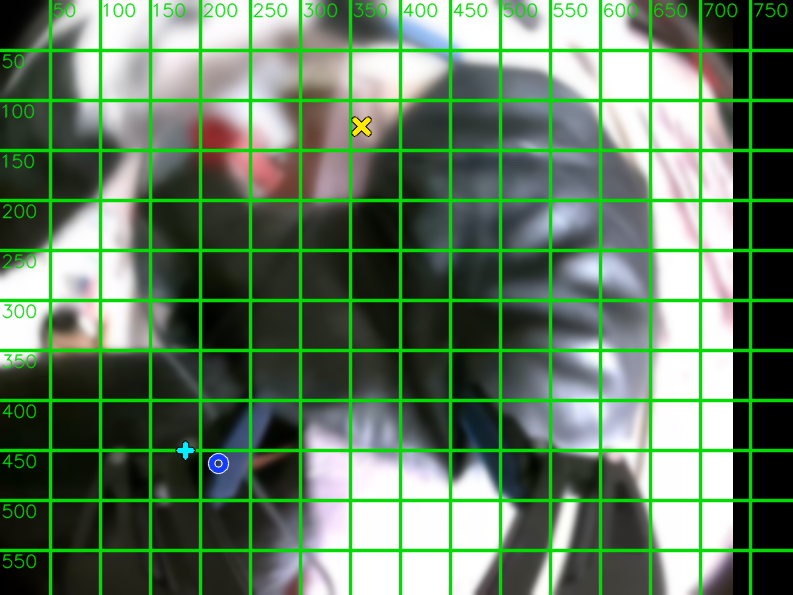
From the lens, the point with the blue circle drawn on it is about 6.3 centimetres away.
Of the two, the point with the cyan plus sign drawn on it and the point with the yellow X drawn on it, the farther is the point with the yellow X drawn on it.
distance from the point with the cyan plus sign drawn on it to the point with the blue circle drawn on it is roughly 1.2 centimetres
